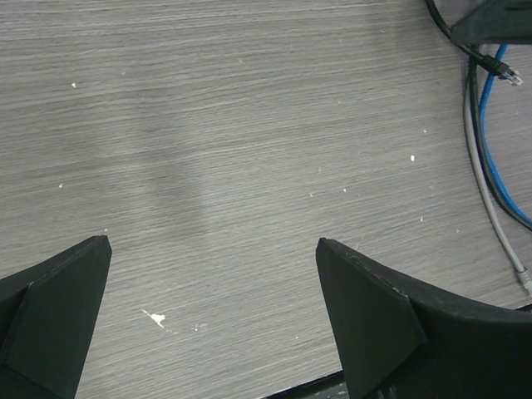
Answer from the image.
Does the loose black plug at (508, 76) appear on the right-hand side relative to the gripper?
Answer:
Yes
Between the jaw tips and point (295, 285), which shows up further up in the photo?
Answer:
The jaw tips are further up in the photo.
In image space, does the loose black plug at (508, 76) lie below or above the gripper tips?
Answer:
In the photo, the loose black plug at (508, 76) is above the gripper tips.
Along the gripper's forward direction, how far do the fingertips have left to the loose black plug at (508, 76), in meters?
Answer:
The loose black plug at (508, 76): 0.233 meters.
